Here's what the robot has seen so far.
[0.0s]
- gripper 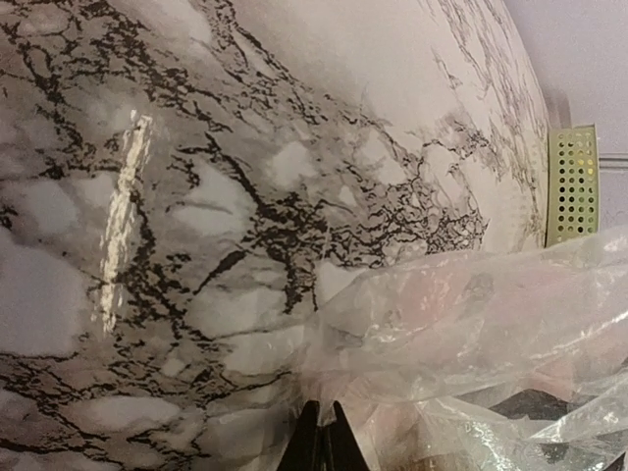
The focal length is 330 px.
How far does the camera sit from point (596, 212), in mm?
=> 359 mm, roughly.
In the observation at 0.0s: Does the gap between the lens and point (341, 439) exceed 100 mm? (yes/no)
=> no
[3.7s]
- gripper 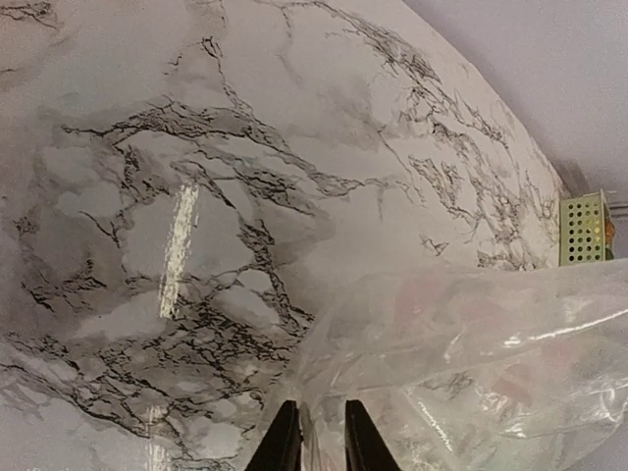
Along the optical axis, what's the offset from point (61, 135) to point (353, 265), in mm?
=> Around 85 mm deeper.
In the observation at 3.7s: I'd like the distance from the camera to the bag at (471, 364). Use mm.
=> Approximately 220 mm.
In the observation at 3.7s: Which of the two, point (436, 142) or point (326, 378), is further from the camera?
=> I think point (436, 142).
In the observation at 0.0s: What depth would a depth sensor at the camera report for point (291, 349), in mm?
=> I'd say 89 mm.
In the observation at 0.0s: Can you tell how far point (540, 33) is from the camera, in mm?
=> Around 309 mm.
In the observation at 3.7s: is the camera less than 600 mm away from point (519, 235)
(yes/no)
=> yes
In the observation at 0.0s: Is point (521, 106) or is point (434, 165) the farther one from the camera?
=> Point (521, 106) is further away.
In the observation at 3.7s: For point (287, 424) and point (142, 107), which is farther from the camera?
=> My answer is point (142, 107).
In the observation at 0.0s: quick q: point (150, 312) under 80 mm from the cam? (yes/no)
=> yes
